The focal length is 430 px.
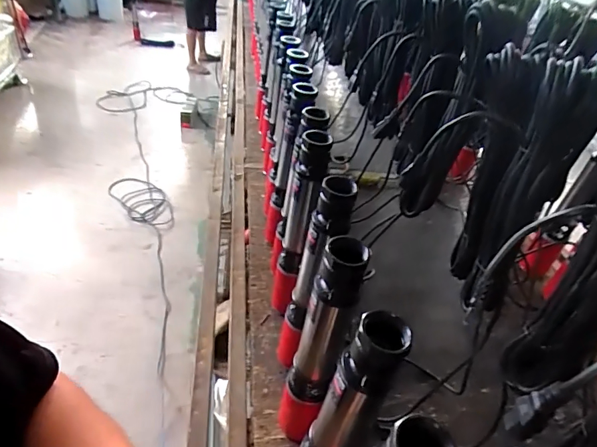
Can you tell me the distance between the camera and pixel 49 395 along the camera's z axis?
0.364 meters

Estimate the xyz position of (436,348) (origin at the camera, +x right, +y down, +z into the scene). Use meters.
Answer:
(0.325, 0.295, 1.003)

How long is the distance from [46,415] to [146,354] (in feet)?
4.965

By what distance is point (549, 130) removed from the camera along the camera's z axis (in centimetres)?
46.0

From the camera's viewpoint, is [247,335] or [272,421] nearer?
[272,421]

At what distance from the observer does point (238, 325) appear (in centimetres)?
97.7

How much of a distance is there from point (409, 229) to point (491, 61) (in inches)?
31.24

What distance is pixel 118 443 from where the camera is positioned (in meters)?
0.362

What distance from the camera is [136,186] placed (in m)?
2.502

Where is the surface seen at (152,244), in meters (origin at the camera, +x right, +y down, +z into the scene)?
(-0.761, 0.110, 2.224)

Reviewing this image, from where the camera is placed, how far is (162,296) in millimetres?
1916

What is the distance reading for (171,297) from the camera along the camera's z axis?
1991mm

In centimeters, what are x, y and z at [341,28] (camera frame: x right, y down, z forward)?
(13.3, -60.2, 131.7)

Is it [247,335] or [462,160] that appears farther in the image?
[462,160]

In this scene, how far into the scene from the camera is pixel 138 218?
2379 millimetres

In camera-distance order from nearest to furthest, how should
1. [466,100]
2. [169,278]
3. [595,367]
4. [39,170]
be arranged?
[595,367] < [466,100] < [169,278] < [39,170]

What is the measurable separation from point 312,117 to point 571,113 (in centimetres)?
48.3

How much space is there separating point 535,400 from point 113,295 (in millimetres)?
1982

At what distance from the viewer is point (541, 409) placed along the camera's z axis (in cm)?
32.1

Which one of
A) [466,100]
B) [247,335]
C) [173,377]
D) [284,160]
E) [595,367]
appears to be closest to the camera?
[595,367]

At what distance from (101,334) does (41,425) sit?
1630 mm

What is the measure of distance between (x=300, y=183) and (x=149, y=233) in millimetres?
1733

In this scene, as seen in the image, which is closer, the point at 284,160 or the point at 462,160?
the point at 284,160
